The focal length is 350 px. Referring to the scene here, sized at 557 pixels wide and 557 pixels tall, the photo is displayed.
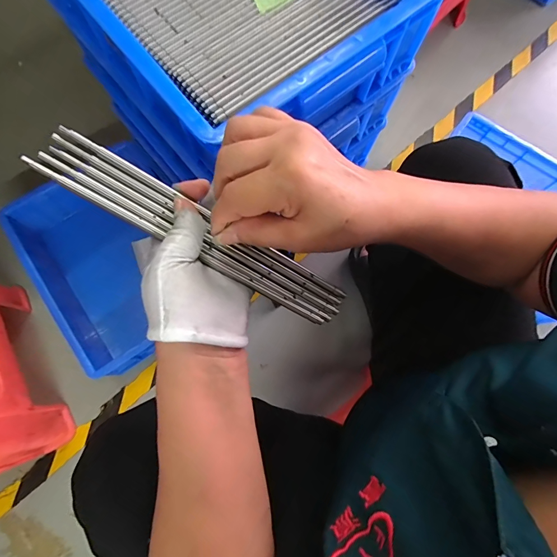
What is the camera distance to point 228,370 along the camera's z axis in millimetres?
244

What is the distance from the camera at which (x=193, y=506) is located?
226 millimetres

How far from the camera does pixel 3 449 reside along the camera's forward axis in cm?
53.3

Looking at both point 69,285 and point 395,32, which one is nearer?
point 395,32

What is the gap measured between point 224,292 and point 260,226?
0.201ft

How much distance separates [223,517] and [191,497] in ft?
0.089

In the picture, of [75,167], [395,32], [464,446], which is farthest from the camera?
[395,32]

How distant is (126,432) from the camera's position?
341 mm

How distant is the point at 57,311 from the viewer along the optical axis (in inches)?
25.88

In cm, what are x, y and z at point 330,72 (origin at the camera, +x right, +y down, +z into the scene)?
(4.7, -18.7, 31.5)

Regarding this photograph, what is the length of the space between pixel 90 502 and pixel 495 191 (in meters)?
0.446

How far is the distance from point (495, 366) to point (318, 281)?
0.471ft

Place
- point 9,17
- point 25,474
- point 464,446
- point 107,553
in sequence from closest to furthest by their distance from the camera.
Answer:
1. point 464,446
2. point 107,553
3. point 25,474
4. point 9,17

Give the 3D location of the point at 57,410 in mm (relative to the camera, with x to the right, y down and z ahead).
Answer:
(-426, 254, 667)

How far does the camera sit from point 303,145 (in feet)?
0.693

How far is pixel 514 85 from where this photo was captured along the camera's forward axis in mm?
927

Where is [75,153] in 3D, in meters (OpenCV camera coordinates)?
(-0.147, -0.090, 0.251)

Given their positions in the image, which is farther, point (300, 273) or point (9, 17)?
point (9, 17)

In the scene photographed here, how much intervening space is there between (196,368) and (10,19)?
109.4 cm

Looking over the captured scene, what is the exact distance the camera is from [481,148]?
0.379 meters

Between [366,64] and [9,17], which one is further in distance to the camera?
[9,17]

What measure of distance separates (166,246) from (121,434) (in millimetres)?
212

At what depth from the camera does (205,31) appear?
0.366 metres
